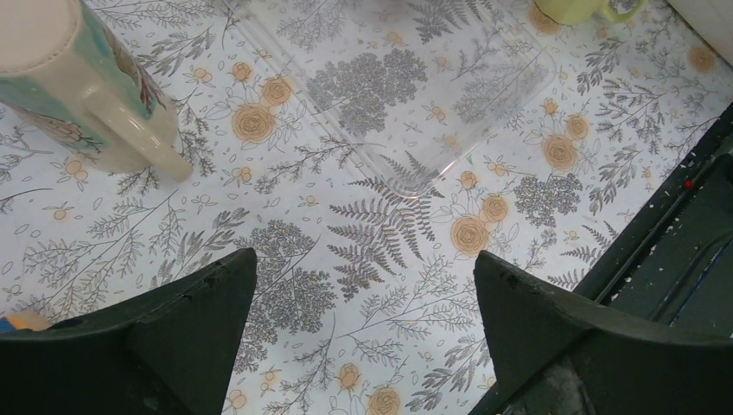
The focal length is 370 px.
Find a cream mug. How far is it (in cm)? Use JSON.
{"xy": [571, 16], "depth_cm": 43.6}
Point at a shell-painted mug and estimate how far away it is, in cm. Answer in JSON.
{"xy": [77, 88], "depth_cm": 22.2}
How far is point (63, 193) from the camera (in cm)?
31.5
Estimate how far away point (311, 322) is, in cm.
32.7
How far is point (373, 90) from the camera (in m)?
0.385
